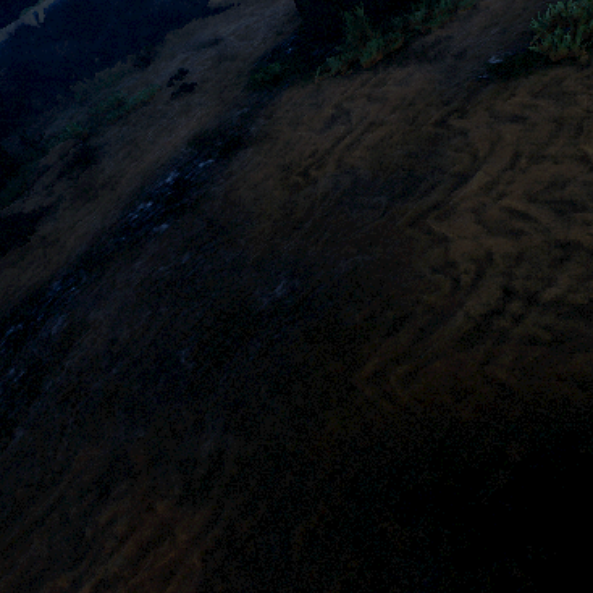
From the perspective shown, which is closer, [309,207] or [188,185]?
[309,207]

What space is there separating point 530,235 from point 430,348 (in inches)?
38.4

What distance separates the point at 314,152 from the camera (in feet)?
18.6

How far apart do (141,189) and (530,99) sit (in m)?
5.13

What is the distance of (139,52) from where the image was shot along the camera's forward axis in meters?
16.0

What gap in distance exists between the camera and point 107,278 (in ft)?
18.7

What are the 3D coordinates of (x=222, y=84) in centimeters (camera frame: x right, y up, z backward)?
(-131, 367, -968)

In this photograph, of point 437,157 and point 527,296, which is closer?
point 527,296

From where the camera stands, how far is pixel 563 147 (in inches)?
142

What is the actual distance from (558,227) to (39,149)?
12.9 meters

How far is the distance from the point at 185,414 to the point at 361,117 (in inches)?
151

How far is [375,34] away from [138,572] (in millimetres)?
7238

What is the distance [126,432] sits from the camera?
358cm

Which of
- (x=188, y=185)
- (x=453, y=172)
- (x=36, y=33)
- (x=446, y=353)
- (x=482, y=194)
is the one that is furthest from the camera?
(x=36, y=33)

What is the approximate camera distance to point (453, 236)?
3409 mm

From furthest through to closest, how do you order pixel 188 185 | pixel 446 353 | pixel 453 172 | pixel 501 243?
1. pixel 188 185
2. pixel 453 172
3. pixel 501 243
4. pixel 446 353

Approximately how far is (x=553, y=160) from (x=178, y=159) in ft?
17.9

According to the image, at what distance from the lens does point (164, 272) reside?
519cm

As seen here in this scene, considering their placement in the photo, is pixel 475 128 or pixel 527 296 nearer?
pixel 527 296

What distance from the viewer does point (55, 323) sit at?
547cm

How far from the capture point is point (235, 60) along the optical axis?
1070 centimetres

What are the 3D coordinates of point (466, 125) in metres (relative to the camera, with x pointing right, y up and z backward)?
(1.39, 1.37, -4.41)

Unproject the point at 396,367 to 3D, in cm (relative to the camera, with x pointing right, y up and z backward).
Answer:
(55, -40, -280)
